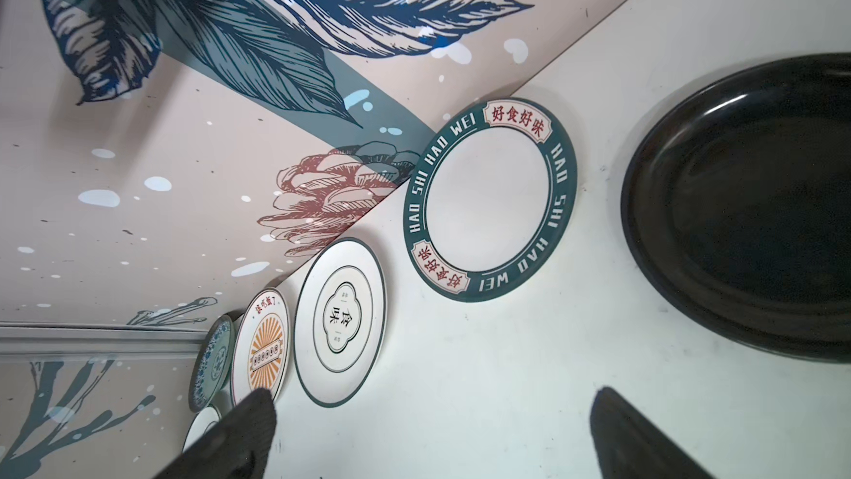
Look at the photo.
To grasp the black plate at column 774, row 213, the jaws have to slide right.
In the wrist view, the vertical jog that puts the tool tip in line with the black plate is 8mm up.
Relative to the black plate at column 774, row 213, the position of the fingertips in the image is lower.
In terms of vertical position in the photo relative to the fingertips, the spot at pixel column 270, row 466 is further down.
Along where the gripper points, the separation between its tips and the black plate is 98mm.
